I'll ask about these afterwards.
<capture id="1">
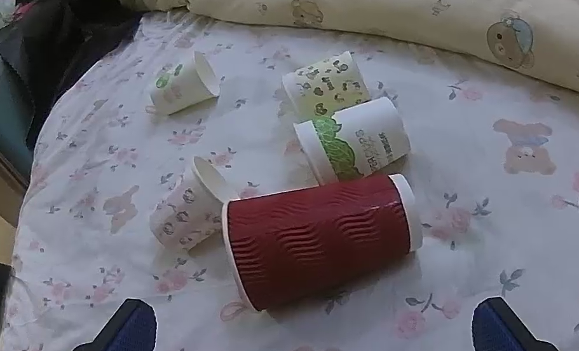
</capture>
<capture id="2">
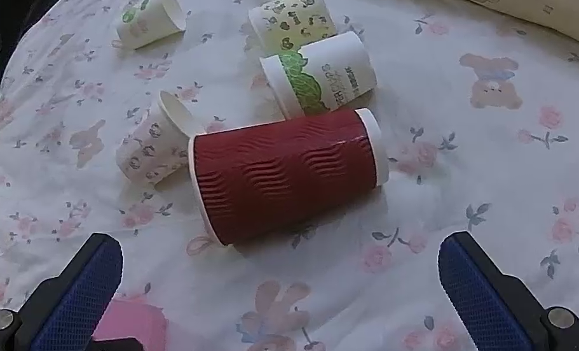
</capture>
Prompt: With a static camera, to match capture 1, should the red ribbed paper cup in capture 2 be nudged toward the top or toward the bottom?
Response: toward the bottom

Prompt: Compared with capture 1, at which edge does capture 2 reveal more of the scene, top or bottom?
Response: bottom

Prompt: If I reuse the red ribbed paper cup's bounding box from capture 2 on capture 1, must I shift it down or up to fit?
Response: down

